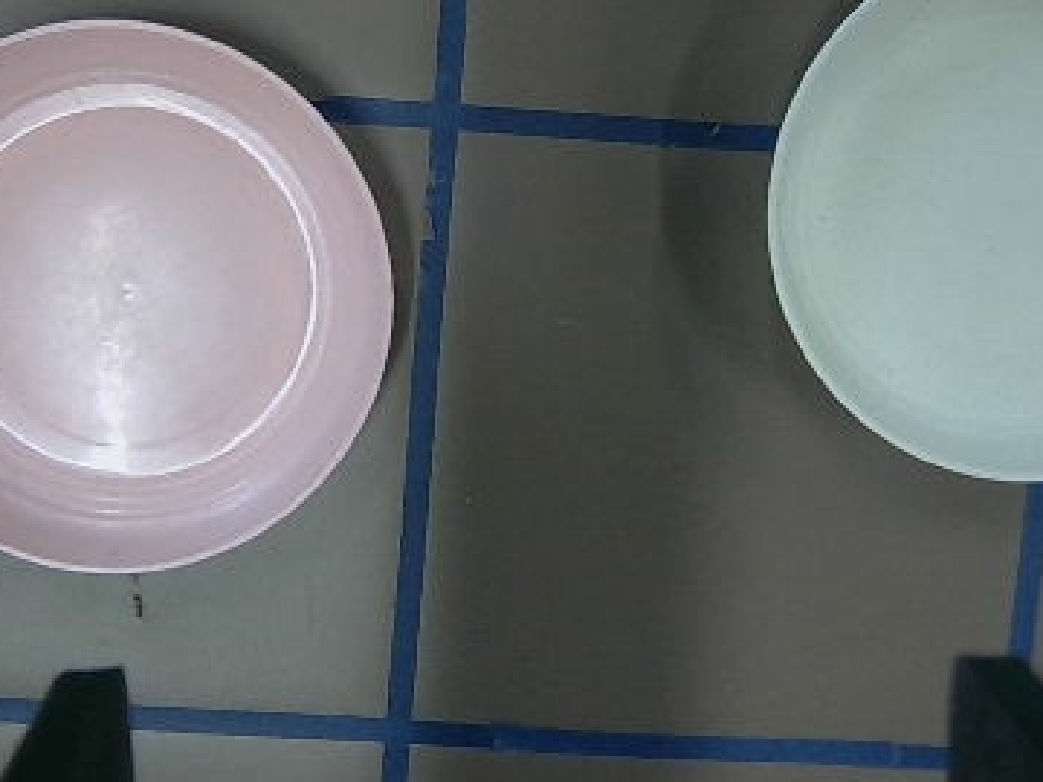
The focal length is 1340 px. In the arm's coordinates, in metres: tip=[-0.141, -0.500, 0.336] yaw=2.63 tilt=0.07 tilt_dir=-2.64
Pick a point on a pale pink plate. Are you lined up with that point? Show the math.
Pale pink plate: at (114, 299)
Going straight down, the gripper lands at: (435, 310)
Offset right in the picture ≈ -0.122 m
Offset up in the picture ≈ 0.007 m
Picture right, in the arm's axes = (cos(yaw), sin(yaw)) = (cos(2.63), sin(2.63)) = (-0.872, 0.490)
Picture up, in the arm's axes = (-sin(yaw), cos(yaw)) = (-0.490, -0.872)
Move = offset right * picture right + offset up * picture up = -0.122 * (-0.872, 0.490) + 0.007 * (-0.490, -0.872) = (0.103, -0.066) m
Target = tip + move = (-0.141, -0.500) + (0.103, -0.066) = (-0.038, -0.566) m
Length of the move = sqrt(0.103^2 + (-0.066)^2) = 0.122 m
Lined up (within 0.02 m)? 0.122 >= 0.02, so no
